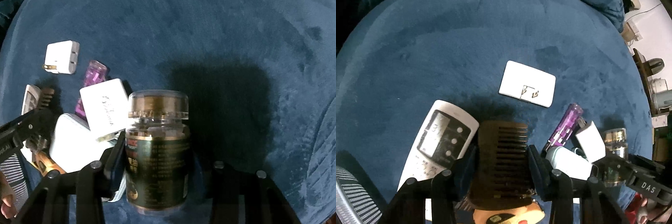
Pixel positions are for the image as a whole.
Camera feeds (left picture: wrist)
Question: Calculate the distance from the rounded white power bank at 72,142 to the white charger block at 105,105. Give it in inches. No need to be exact.
Answer: 2 inches

Question: Calculate the distance from the purple lighter at 95,73 to the dark supplement bottle at 158,152. Give it in inches. No need to be exact.
Answer: 4 inches

Question: What distance separates the dark supplement bottle at 158,152 from the camera (inches)? No need to be exact.
Answer: 3 inches

Question: Could a parallel gripper set to 1 inch close around the dark supplement bottle at 158,152?
Answer: no

Question: depth from camera for the purple lighter at 95,73
Give it in inches. No need to be exact.
Answer: 6 inches

